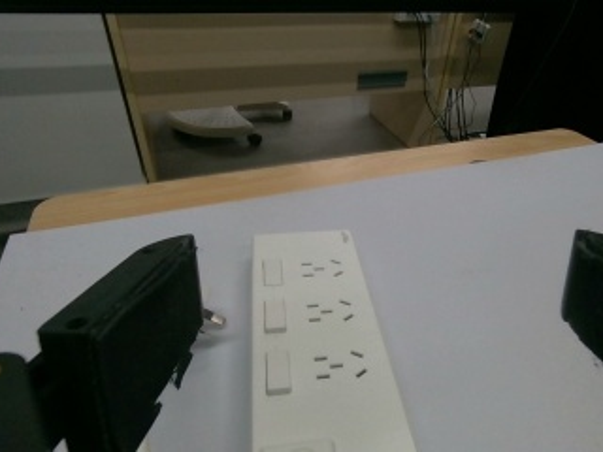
How big is the depth gap between the point at (440, 76) and the power strip at (317, 339)?
About 135.4 cm
Is the point at (2, 206) further away from the camera than the point at (279, 151)? Yes or no?
No
Along the viewing direction, how far away is the point at (490, 275)?
About 35.1 cm
Let me know the depth of the point at (353, 306).
About 29.1 cm
How far is the power strip at (317, 339) from the point at (293, 113)?
About 208.2 cm
What is the true 3D distance from the point at (592, 217) to the point at (2, 206)?
About 161.3 cm
Guess how far the point at (592, 217) is from the lens.
About 42.3 cm
What is the depth value of the point at (293, 113)?
About 223.3 cm
